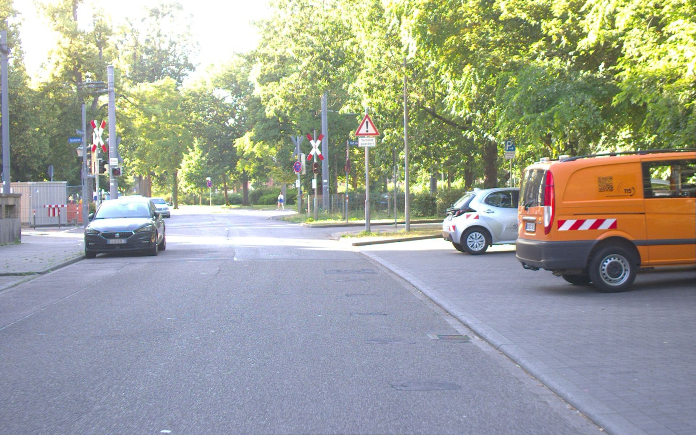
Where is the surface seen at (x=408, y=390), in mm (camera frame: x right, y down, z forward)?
(499, 1401, 9889)

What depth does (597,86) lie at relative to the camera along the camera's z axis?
84.4 feet

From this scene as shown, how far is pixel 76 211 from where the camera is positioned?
6130cm

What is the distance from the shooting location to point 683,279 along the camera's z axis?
18989mm

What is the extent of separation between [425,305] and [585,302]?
7.31 ft

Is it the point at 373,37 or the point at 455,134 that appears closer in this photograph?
the point at 373,37

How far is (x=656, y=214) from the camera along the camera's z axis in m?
17.5

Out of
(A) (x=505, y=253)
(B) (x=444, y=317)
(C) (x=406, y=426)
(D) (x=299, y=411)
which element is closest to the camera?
(C) (x=406, y=426)

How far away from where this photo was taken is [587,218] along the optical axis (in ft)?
57.0

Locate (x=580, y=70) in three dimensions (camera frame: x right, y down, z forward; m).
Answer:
(4.97, -2.99, 26.29)

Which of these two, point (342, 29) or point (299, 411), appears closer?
point (299, 411)

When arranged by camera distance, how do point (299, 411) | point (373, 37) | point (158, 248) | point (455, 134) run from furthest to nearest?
1. point (455, 134)
2. point (373, 37)
3. point (158, 248)
4. point (299, 411)

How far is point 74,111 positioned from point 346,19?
131ft

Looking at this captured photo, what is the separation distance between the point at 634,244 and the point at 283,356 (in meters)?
7.55

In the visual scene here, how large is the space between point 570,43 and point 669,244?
1213cm

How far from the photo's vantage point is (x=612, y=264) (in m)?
17.5

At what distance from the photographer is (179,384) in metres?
10.1

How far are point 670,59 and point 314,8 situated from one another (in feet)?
100

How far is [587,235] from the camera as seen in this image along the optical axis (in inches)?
683

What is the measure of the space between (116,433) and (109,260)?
2153cm

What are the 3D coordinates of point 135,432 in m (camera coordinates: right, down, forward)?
(-1.36, 1.41, 8.05)

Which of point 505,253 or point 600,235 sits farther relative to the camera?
point 505,253

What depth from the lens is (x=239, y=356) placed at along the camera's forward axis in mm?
11861
